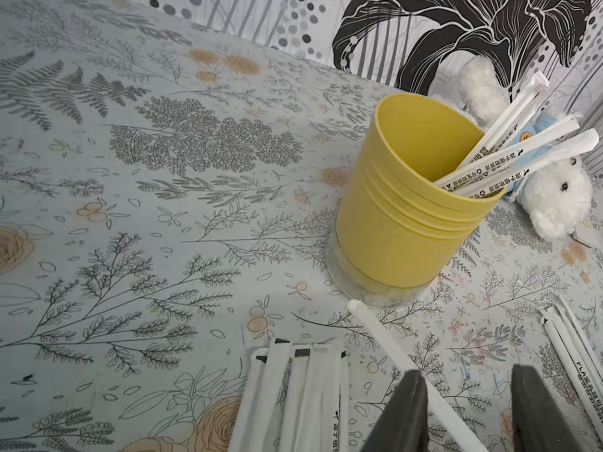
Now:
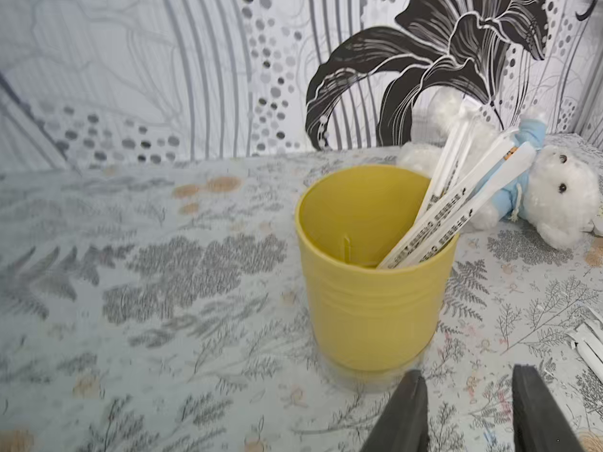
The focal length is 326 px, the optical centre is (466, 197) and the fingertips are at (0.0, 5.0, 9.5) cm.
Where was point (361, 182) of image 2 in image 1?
[419, 112]
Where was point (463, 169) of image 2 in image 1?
[520, 133]
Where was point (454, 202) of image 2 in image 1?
[507, 159]
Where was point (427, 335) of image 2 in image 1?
[436, 271]
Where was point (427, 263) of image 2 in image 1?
[483, 202]
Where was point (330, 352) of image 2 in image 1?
[350, 253]
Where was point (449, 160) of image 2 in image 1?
[507, 122]
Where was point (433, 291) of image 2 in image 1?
[466, 231]
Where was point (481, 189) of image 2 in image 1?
[538, 157]
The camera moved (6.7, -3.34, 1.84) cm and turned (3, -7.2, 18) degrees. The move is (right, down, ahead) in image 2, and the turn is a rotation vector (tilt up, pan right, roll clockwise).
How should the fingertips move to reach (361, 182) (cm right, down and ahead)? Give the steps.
In image 1: (419, 112)
Lens distortion: small
Without the rotation = (419, 112) rotated by (-3, 7.2, -18) degrees = (439, 143)
Parallax in x = 439 - 361 = 78 px
Pixels from centre = 439 - 466 = -27 px
Depth = (focal length * move right - pixels from centre * move ahead) / parallax = (326 * 6.7 - (-27) * 1.84) / 78 = (2184.2 - (-49.68)) / 78 = 2233.88 / 78 = 28.6 cm
Right of the camera = (x - centre x) * depth / focal length = (361 - 466) * 28.6 / 326 = -9.2 cm
Down from the camera = (y - centre y) * depth / focal length = (182 - 197) * 28.6 / 326 = -1.3 cm
From the fingertips = (right, down, depth) - fingertips = (-9.2, -1.3, 28.6) - (0.0, 5.0, 9.5) = (-9.2, -6.3, 19.1) cm
Would closing now pinch that exact spot? no
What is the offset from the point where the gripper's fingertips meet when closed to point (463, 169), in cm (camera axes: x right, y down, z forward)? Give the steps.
In image 1: (520, 133)
Lens distortion: small
Without the rotation = (520, 133) rotated by (-3, 7.2, -18) degrees = (541, 129)
Parallax in x = 541 - 463 = 78 px
Pixels from centre = 541 - 466 = 75 px
Depth = (focal length * move right - pixels from centre * move ahead) / parallax = (326 * 6.7 - 75 * 1.84) / 78 = (2184.2 - 138) / 78 = 2046.2 / 78 = 26.2 cm
Right of the camera ~ -0.2 cm
Down from the camera ~ -2.1 cm
From the fingertips = (right, down, depth) - fingertips = (-0.2, -2.1, 26.2) - (0.0, 5.0, 9.5) = (-0.2, -7.1, 16.7) cm
Would closing now pinch that exact spot? no
